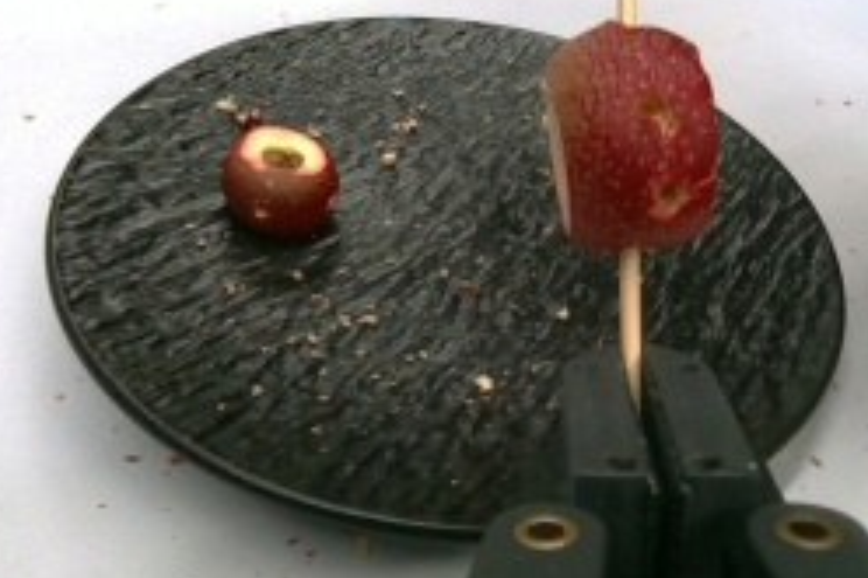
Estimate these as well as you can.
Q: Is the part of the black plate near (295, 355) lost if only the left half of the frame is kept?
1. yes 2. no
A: 2. no
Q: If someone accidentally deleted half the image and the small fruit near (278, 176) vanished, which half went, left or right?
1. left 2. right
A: 1. left
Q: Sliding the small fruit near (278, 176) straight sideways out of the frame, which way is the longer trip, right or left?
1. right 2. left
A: 1. right
